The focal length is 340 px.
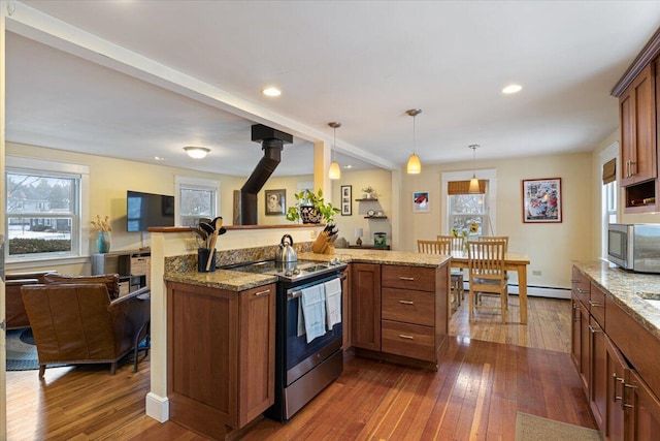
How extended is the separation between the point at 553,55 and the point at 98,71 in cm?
305

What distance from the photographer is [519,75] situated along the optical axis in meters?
2.44

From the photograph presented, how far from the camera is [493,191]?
18.7ft

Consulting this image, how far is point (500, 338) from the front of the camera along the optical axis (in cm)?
354

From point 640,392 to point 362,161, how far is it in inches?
186

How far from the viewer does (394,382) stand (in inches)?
103

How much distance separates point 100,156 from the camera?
5.30 meters

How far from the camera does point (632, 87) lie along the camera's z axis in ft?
7.59

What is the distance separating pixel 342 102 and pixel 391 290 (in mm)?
1693

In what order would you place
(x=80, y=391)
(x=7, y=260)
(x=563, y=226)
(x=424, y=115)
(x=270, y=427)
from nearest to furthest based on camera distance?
1. (x=270, y=427)
2. (x=80, y=391)
3. (x=424, y=115)
4. (x=7, y=260)
5. (x=563, y=226)

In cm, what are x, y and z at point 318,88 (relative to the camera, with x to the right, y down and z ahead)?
(-9, -104, 264)

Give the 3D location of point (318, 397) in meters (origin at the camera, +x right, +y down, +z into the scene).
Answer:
(-0.08, 1.26, 2.39)

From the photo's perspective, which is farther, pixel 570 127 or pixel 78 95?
pixel 570 127

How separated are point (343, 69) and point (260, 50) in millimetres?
587

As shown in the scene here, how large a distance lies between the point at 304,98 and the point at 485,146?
302 centimetres

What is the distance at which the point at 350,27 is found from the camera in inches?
71.8

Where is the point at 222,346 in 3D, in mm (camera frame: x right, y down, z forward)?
(-607, 709, 1889)

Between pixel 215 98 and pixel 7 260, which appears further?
pixel 7 260

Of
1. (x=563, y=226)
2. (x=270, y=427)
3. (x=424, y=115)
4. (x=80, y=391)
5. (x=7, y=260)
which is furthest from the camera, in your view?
(x=563, y=226)

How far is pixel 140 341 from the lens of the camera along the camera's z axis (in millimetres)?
3107

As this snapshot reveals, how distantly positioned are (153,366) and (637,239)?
3.20 m

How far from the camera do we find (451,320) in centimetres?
416

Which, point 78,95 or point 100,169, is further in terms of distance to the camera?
point 100,169
